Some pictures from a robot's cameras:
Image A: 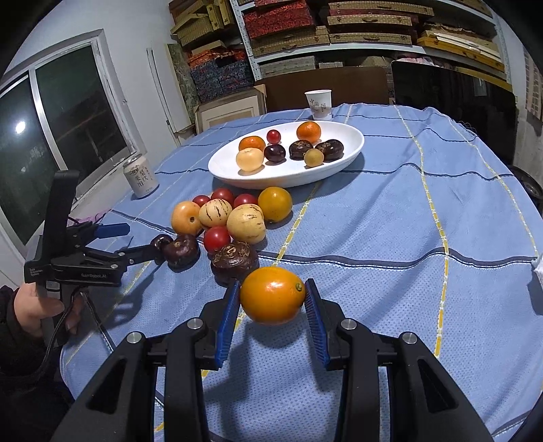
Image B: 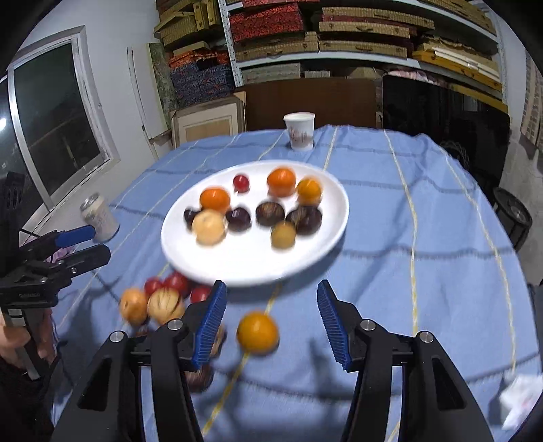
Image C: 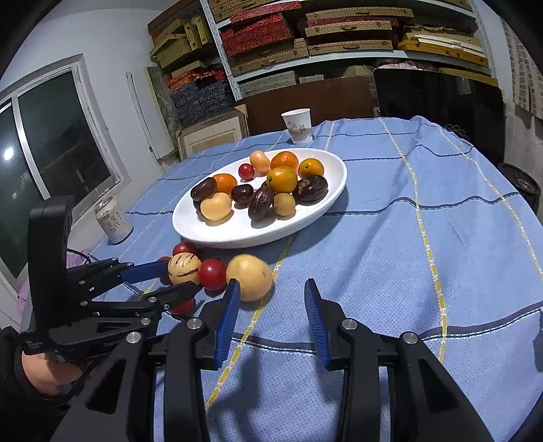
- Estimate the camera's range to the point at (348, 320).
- 7.7cm.
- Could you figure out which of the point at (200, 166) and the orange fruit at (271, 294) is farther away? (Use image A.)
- I'd go with the point at (200, 166).
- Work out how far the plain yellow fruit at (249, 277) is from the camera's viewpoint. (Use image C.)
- Roughly 16.3cm.
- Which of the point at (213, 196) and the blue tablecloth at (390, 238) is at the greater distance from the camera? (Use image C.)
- It's the point at (213, 196).
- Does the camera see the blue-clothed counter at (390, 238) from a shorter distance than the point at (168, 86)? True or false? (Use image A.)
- True.
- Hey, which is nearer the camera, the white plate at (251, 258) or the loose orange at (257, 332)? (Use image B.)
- Going with the loose orange.
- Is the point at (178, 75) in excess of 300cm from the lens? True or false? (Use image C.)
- False.
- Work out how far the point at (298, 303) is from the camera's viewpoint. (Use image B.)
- Maybe 20.0cm.
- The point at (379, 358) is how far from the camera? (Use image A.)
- It's about 6.3cm away.
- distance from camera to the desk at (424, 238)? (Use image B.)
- Approximately 22.5cm.
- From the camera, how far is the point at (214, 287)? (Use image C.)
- 19.3cm, roughly.
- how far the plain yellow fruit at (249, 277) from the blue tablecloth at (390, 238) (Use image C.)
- Around 13.9cm.
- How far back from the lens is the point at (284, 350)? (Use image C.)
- It's roughly 13.7cm from the lens.
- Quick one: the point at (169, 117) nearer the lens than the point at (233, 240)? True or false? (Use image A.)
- False.
